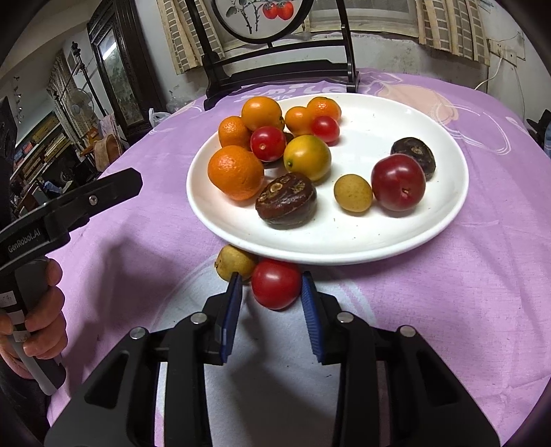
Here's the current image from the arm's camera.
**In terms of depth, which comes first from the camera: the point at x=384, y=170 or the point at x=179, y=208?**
The point at x=384, y=170.

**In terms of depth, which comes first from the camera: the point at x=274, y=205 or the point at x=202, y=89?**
The point at x=274, y=205.

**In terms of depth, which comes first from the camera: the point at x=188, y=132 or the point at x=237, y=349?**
The point at x=237, y=349.

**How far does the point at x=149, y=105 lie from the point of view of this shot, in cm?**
About 114.3 cm.

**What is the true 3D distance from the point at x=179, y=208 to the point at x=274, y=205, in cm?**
About 12.0 cm.

